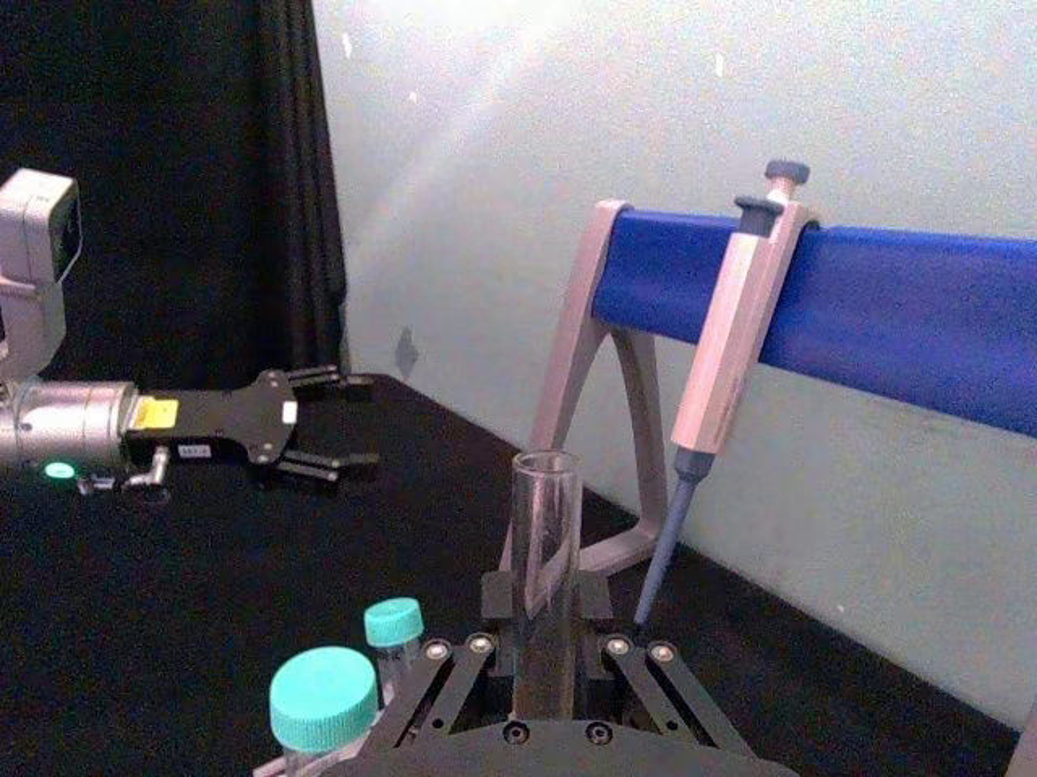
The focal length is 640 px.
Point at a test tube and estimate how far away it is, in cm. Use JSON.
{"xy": [545, 478], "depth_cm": 13.9}
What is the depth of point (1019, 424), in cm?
22.2
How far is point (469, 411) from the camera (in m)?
0.78
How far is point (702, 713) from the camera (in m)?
0.12
